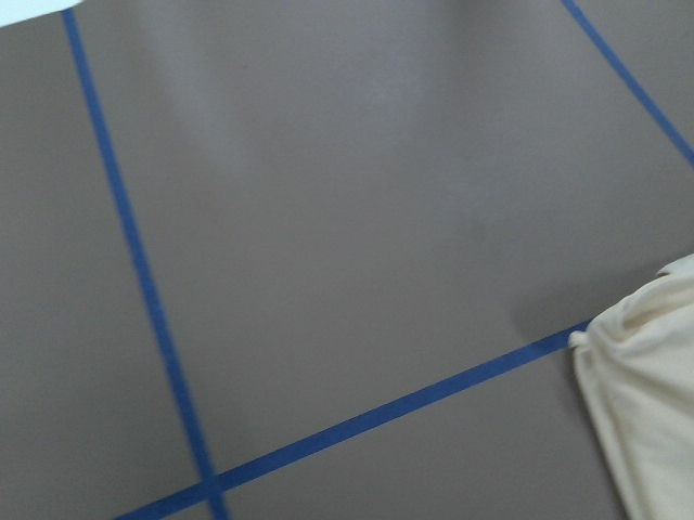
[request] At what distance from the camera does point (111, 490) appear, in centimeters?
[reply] By my estimate, point (111, 490) is 28.8 cm from the camera.
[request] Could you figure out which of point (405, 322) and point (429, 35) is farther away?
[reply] Of point (405, 322) and point (429, 35), the more remote from the camera is point (429, 35).
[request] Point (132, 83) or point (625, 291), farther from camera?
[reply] Between point (625, 291) and point (132, 83), the one that lies farther from the camera is point (132, 83).
